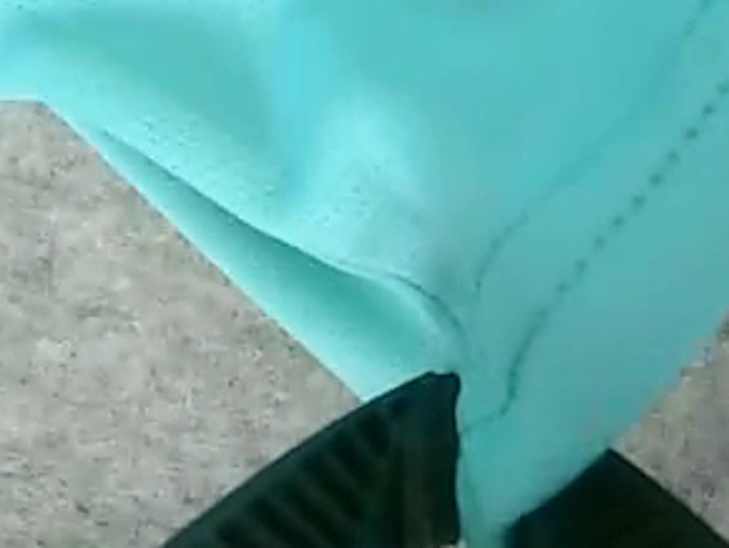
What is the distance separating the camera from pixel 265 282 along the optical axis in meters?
0.16

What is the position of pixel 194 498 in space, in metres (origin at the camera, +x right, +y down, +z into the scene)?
(-0.028, 0.038, 0.201)

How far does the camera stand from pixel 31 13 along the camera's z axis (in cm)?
14.4

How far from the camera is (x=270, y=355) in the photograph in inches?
7.11

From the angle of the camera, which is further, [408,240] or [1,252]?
[1,252]

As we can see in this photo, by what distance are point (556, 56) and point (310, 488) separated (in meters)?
0.06

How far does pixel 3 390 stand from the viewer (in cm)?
19.6

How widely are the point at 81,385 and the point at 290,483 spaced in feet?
0.29

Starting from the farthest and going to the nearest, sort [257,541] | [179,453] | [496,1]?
[179,453]
[496,1]
[257,541]

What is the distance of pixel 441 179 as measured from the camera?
0.462ft

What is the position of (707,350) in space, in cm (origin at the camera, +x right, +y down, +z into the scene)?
(5.1, 1.2, 16.6)

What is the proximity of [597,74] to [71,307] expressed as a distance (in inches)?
3.66

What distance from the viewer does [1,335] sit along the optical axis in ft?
0.62

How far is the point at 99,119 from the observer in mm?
148

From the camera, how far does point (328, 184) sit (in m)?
0.14

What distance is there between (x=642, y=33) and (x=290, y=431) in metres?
0.09

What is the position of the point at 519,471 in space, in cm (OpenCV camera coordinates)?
(1.6, 2.0, 11.7)

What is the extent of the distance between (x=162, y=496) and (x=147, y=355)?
1.17 inches

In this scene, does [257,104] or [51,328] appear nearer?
[257,104]

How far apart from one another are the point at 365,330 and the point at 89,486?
0.240 ft

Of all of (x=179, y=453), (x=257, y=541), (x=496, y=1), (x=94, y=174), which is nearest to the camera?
(x=257, y=541)

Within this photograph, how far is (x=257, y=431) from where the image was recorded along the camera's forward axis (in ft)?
0.62

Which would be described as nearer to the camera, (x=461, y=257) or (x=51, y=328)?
(x=461, y=257)
